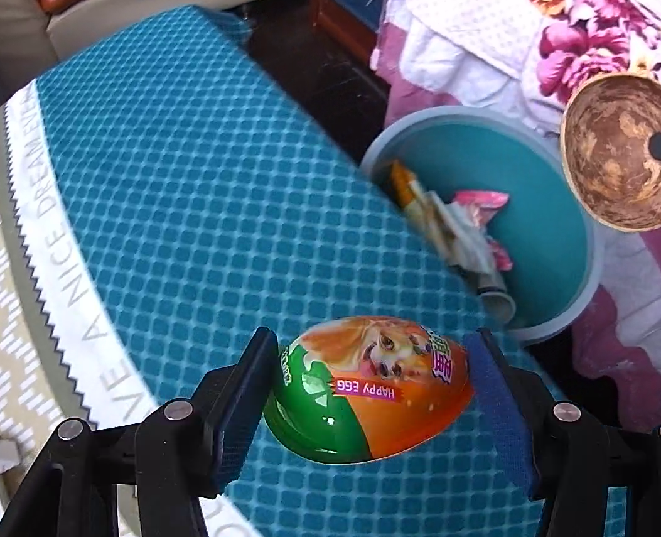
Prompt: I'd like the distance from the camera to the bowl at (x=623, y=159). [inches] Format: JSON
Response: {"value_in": 7.3}

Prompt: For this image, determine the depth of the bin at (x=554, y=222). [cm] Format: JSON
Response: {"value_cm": 36.0}

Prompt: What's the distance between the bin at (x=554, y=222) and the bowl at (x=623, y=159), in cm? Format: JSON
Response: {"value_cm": 18.3}

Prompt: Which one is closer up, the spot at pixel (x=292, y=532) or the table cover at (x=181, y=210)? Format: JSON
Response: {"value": "spot at pixel (x=292, y=532)"}

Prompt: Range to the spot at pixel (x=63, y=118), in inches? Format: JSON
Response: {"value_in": 10.4}

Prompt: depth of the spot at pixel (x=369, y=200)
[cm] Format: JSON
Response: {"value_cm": 23.6}

